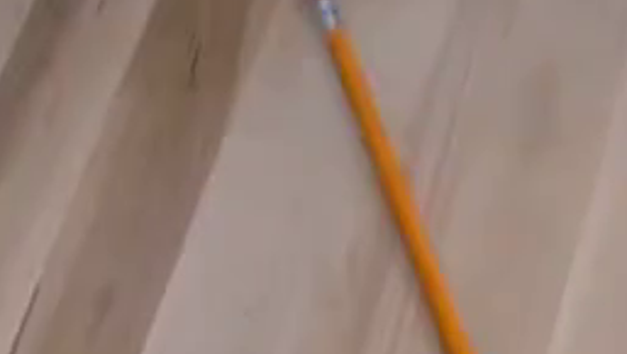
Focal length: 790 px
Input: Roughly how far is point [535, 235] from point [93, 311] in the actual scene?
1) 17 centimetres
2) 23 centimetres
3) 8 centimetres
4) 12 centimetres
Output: 1
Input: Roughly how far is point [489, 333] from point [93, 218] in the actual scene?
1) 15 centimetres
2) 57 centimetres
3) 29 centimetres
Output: 1
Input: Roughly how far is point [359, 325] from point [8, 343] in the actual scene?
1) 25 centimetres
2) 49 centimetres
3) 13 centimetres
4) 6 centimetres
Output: 3
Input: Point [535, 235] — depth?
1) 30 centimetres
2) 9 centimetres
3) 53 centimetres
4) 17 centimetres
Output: 1
